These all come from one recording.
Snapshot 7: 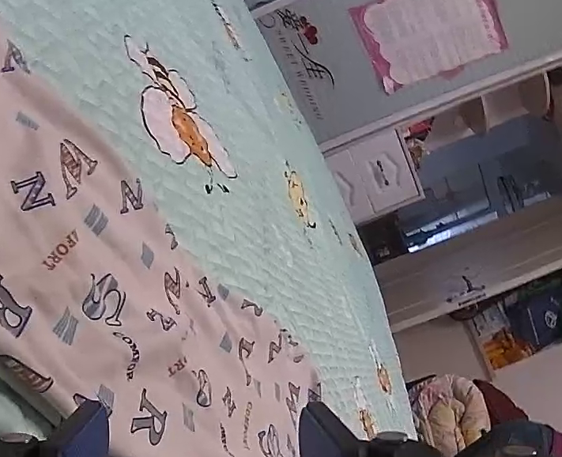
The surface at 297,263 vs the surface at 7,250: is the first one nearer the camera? nope
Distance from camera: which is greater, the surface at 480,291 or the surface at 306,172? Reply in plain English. Of the surface at 480,291 and the surface at 306,172, the one farther from the camera is the surface at 480,291.
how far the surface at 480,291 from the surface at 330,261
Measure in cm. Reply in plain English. Measured in 3D, the distance from the surface at 480,291 to the surface at 330,261 is 211.2 centimeters.
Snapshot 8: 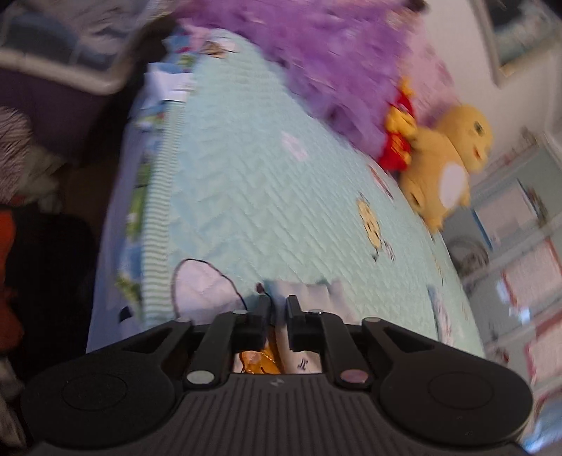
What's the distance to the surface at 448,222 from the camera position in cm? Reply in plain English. The surface at 448,222 has a depth from the camera of 204.3 centimeters.
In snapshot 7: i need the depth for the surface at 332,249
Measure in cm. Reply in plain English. In camera coordinates, the surface at 332,249 has a depth of 108.7 centimeters.
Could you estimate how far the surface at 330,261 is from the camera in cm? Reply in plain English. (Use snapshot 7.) The photo places the surface at 330,261 at a depth of 101.5 centimeters.
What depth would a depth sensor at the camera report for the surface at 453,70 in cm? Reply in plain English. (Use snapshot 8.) The surface at 453,70 sits 81.4 centimeters from the camera.
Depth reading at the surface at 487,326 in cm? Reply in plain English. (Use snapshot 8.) The distance from the camera to the surface at 487,326 is 163.2 centimeters.
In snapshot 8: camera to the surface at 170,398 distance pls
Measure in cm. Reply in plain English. The surface at 170,398 is at a depth of 5.0 centimeters.
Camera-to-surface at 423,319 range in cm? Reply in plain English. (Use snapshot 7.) Relative to the camera, the surface at 423,319 sits at a depth of 291.3 centimeters.
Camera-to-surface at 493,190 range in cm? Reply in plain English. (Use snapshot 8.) Looking through the camera, the surface at 493,190 is about 172.9 centimeters away.
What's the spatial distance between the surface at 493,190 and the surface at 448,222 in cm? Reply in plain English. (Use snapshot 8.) Measured in 3D, the distance from the surface at 493,190 to the surface at 448,222 is 56.1 centimeters.
